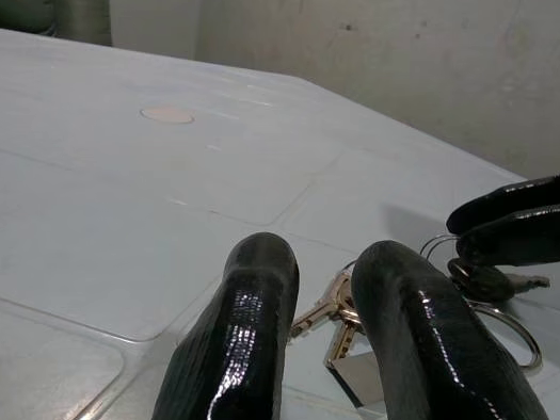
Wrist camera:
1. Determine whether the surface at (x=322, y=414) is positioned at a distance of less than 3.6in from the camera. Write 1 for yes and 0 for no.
0
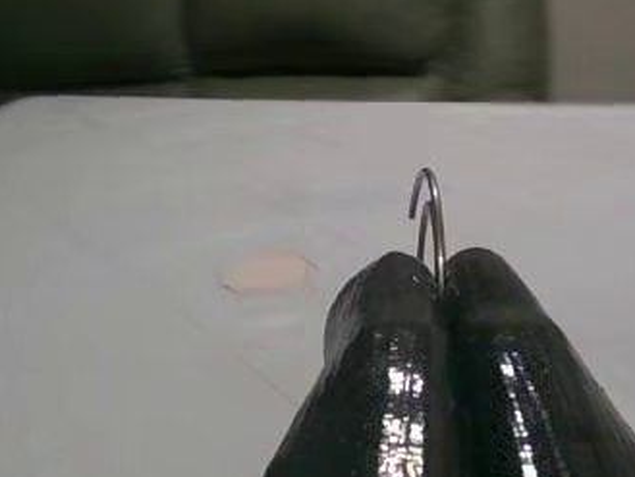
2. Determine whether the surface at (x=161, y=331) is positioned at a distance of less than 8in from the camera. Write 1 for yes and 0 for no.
0
